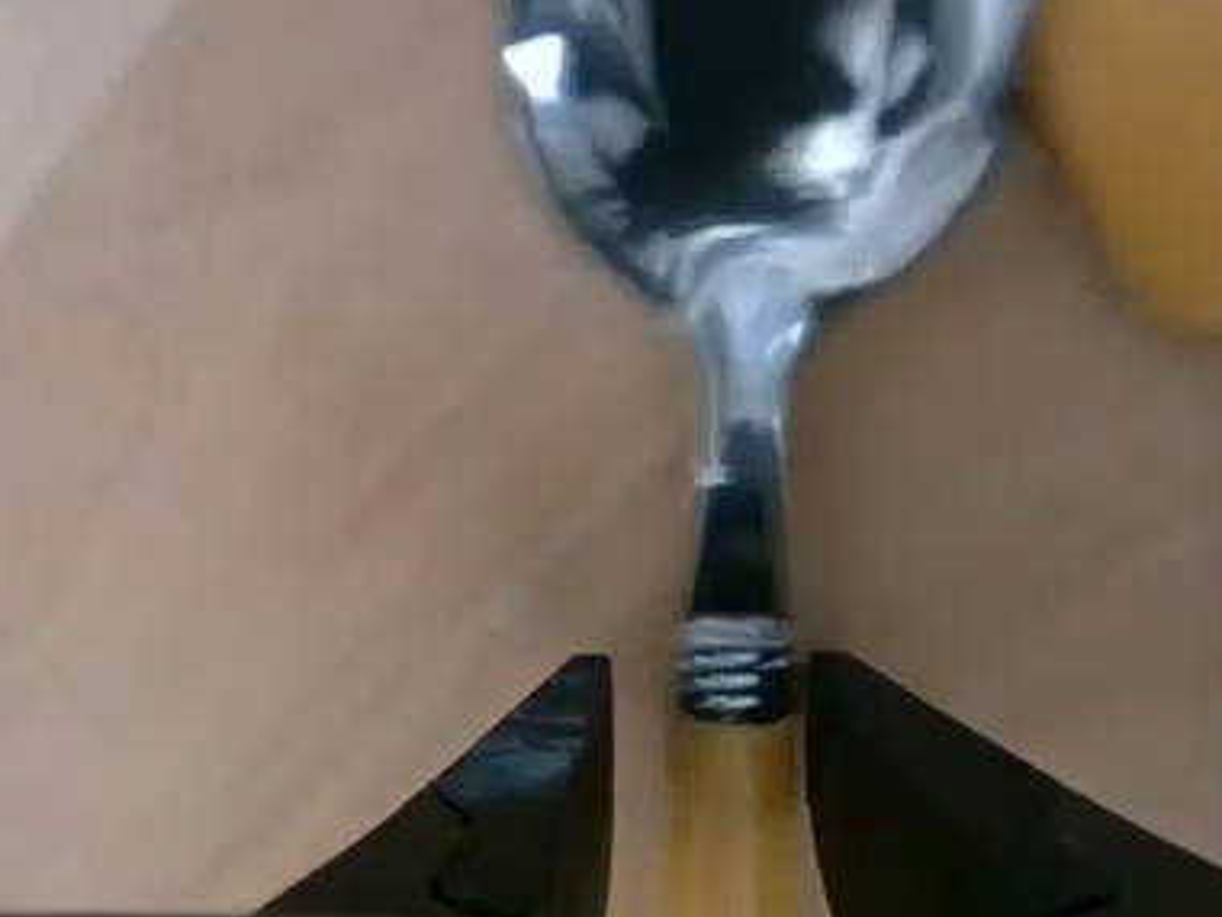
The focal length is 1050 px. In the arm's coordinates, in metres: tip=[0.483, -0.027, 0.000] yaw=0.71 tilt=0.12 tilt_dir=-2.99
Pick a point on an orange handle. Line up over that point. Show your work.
Orange handle: at (728, 905)
Spot straight below the gripper: (696, 711)
Error right in the image ≈ 0.003 m
Error up in the image ≈ -0.015 m
Image right, in the arm's axes = (cos(yaw), sin(yaw)) = (cos(0.71), sin(0.71)) = (0.758, 0.652)
Image up, in the arm's axes = (-sin(yaw), cos(yaw)) = (-0.652, 0.758)
Move = error right · image right + error up · image up = 0.003 · (0.758, 0.652) + (-0.015) · (-0.652, 0.758) = (0.012, -0.009) m
Target = tip + move = (0.483, -0.027) + (0.012, -0.009) = (0.495, -0.036) m
Length of the move = √(0.012² + (-0.009)²) = 0.015 m
Lined up to begin with (within 0.02 m)? 0.015 < 0.02, so yes
